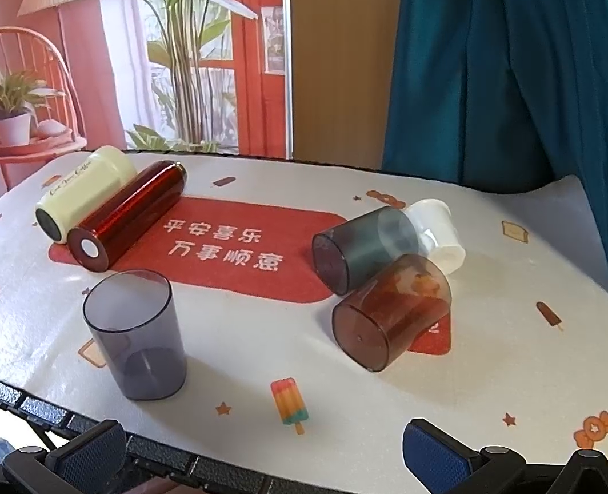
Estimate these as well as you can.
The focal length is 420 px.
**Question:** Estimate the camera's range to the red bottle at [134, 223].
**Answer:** 48.0cm

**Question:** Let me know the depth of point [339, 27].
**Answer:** 66.8cm

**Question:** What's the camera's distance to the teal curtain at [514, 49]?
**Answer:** 43.4cm

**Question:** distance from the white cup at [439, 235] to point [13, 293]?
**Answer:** 48.4cm

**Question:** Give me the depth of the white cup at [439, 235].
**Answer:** 42.6cm

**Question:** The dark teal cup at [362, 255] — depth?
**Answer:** 39.7cm

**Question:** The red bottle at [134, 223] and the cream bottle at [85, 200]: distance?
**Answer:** 8.0cm

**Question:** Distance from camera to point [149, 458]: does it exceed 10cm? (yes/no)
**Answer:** yes

